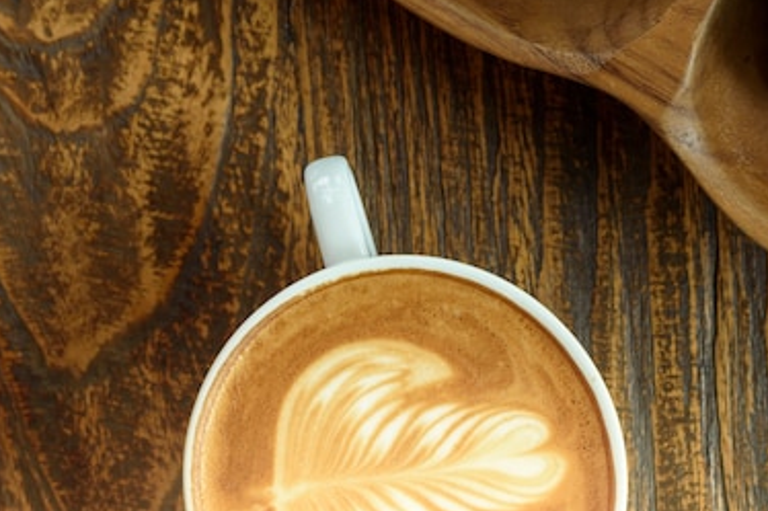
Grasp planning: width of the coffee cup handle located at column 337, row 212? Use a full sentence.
A gripper closing on the coffee cup handle located at column 337, row 212 needs an opening of about 1.1 cm.

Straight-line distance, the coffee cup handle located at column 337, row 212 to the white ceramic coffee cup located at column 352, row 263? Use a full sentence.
The Euclidean distance from the coffee cup handle located at column 337, row 212 to the white ceramic coffee cup located at column 352, row 263 measures 1.3 cm.

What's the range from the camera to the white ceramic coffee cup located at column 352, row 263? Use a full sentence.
The depth of the white ceramic coffee cup located at column 352, row 263 is 47.8 cm.

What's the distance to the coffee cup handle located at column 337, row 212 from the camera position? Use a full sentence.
Measured from the camera, the coffee cup handle located at column 337, row 212 is 48.4 cm away.

